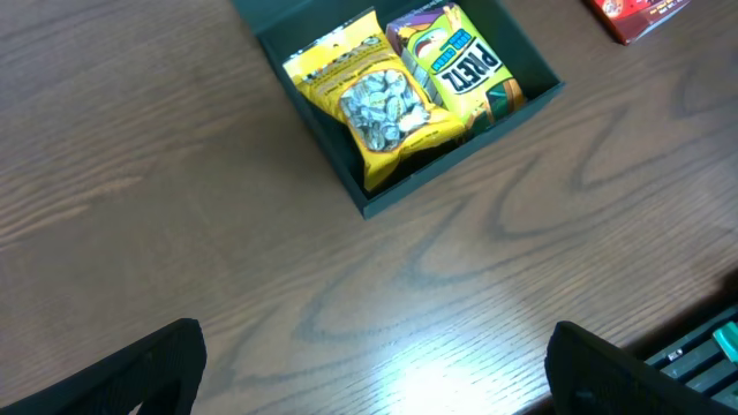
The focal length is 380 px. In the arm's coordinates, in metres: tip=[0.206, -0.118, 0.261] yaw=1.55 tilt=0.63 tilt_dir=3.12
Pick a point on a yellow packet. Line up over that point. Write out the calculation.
Yellow packet: pixel (347, 73)
Going straight down, the gripper lands at: (370, 293)
Gap right in the image ≈ -0.024 m
Gap up in the image ≈ 0.207 m
Image right, in the arm's axes = (cos(yaw), sin(yaw)) = (cos(1.55), sin(1.55)) = (0.021, 1.000)
Image up, in the arm's axes = (-sin(yaw), cos(yaw)) = (-1.000, 0.021)
Move = gap right · image right + gap up · image up = -0.024 · (0.021, 1.000) + 0.207 · (-1.000, 0.021) = (-0.208, -0.020) m
New position = tip + move = (0.206, -0.118) + (-0.208, -0.020) = (-0.002, -0.138) m
Length of the move = √((-0.208)² + (-0.020)²) = 0.209 m
Lined up to begin with (within 0.02 m)? 0.209 ≥ 0.02, so no
